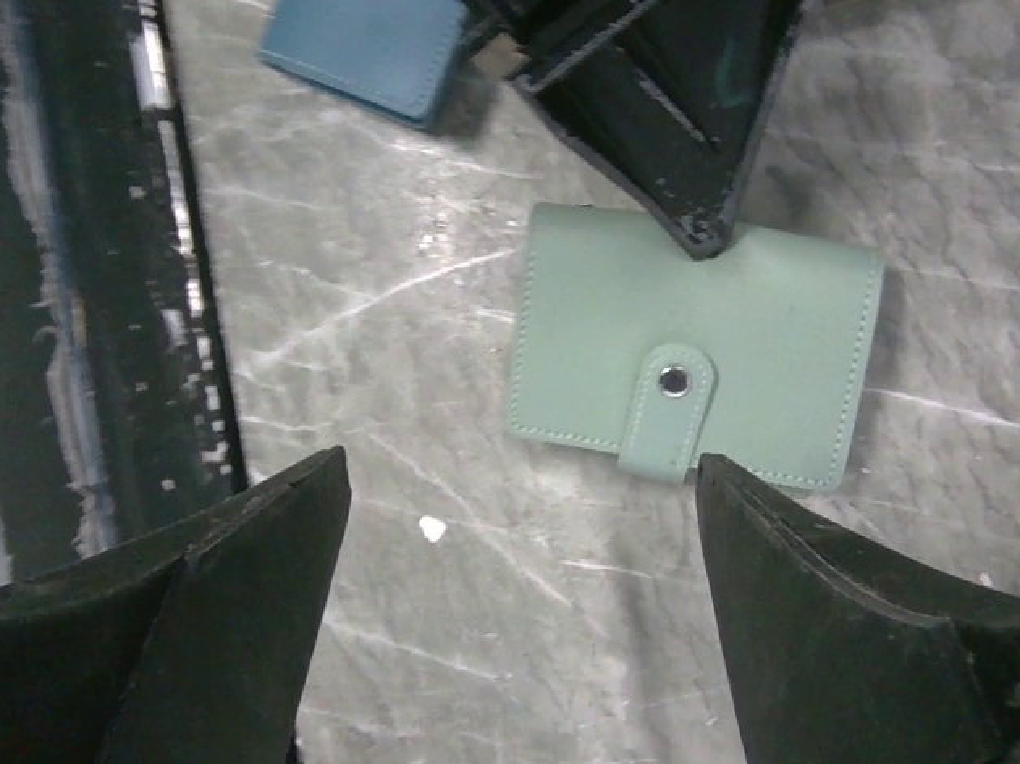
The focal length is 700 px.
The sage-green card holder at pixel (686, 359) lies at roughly 210 mm from the camera.
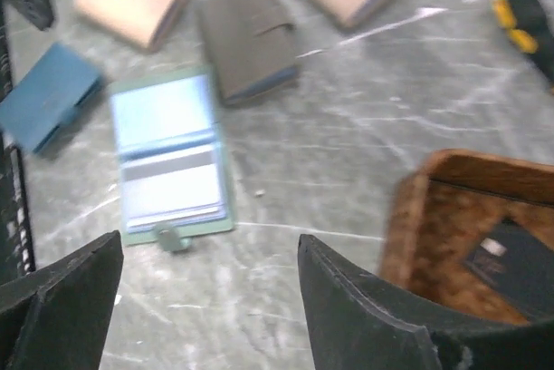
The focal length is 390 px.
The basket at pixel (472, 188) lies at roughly 315 mm from the camera.
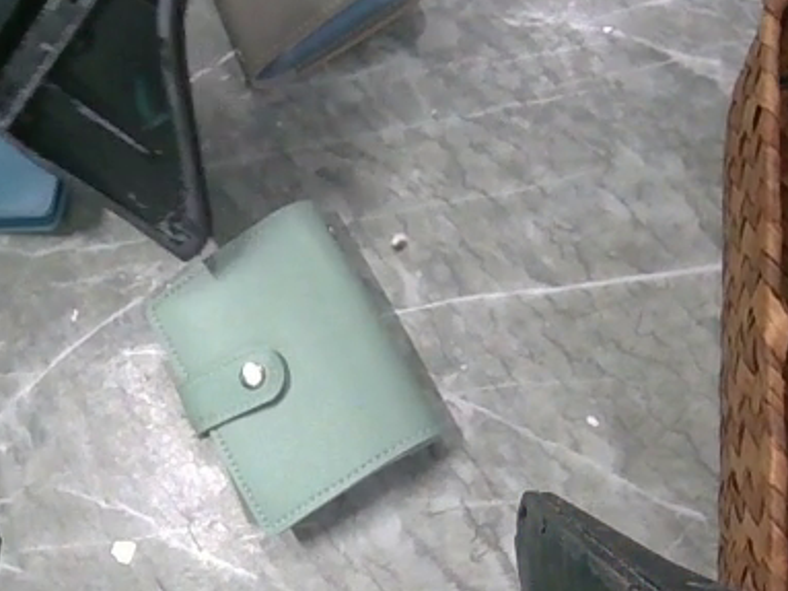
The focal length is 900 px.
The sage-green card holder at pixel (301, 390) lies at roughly 322 mm from the camera.
